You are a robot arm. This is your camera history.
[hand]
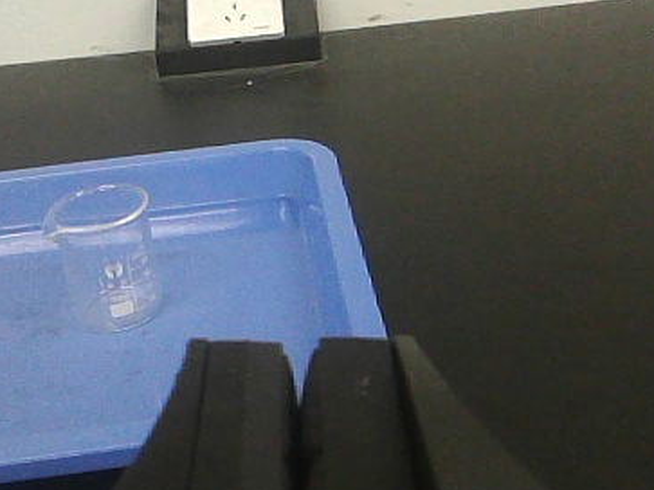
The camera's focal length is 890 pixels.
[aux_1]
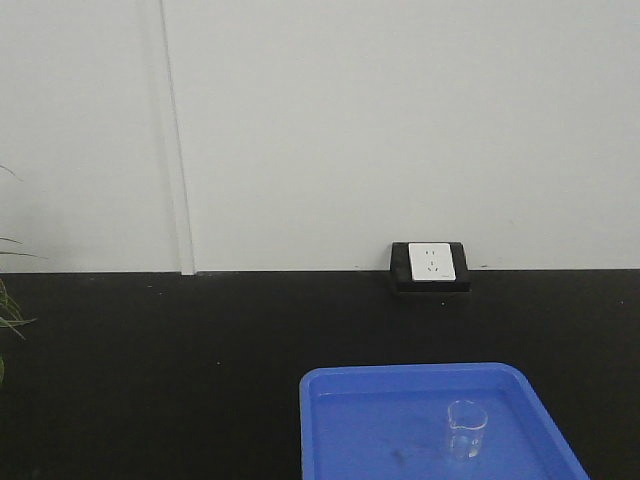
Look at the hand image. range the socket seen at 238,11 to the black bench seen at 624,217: 42.1 centimeters
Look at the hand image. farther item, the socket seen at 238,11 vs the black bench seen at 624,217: the socket
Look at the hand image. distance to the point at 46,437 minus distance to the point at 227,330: -9.8 centimeters
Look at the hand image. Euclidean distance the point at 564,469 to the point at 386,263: 16.1 centimeters
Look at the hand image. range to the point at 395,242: 49.8 centimeters
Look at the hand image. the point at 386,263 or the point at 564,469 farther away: the point at 386,263
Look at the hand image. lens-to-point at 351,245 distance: 44.5 centimeters
